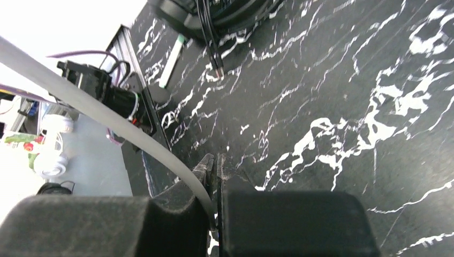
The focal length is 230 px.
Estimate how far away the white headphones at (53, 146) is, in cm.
69.0
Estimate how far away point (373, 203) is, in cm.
19.9
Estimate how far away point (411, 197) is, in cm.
18.4
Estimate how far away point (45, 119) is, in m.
0.701
